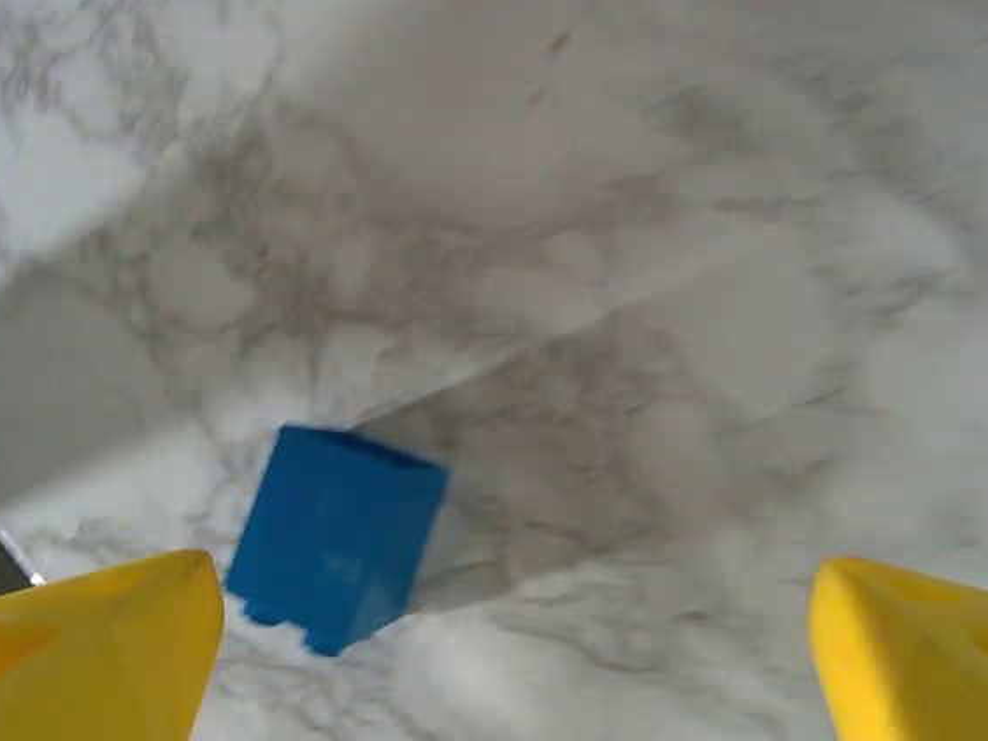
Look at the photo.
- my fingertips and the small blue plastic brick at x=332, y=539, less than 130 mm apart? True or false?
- true
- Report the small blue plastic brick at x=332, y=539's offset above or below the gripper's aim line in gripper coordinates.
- down by 29 mm
